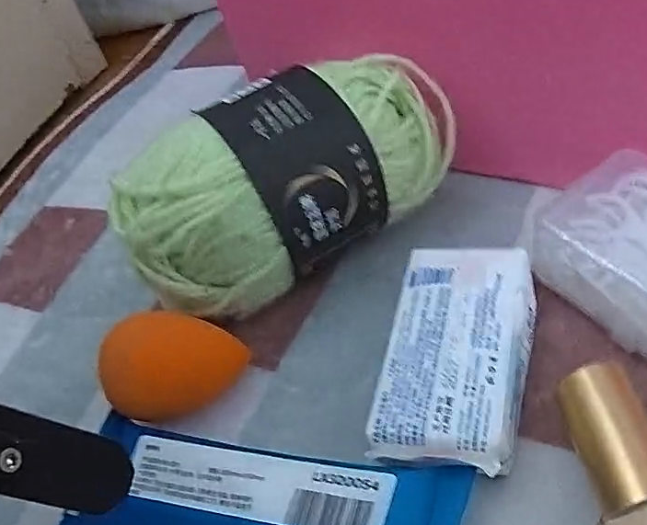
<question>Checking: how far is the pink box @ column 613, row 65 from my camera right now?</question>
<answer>22.1 cm</answer>
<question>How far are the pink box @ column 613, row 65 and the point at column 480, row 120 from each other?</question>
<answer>6.5 cm</answer>
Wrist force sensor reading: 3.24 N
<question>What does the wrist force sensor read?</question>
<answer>3.24 N</answer>
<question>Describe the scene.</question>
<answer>Several small items lie on a checked cloth in grey, white and brownish red. There is a ball of light green yarn with a black label, an orange egg-shaped sponge, a white packet with printed text, and a blue package with a barcode label. A clear container with white contents and a gold cylinder are at the right, with a large pink surface behind.</answer>
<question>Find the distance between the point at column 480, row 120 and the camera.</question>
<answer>27.2 cm</answer>
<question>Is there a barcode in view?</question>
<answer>Yes, on a white label.</answer>
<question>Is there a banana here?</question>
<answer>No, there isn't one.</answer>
